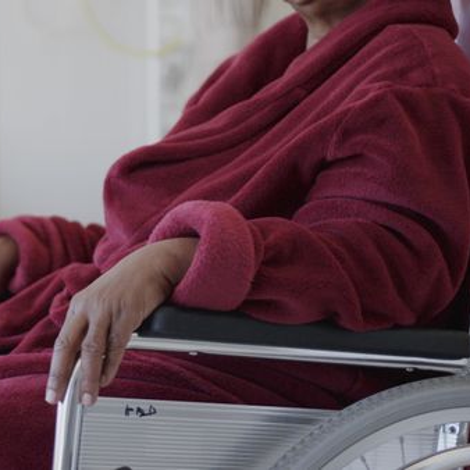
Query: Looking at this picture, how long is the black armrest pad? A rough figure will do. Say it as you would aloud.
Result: Thirty-five centimetres
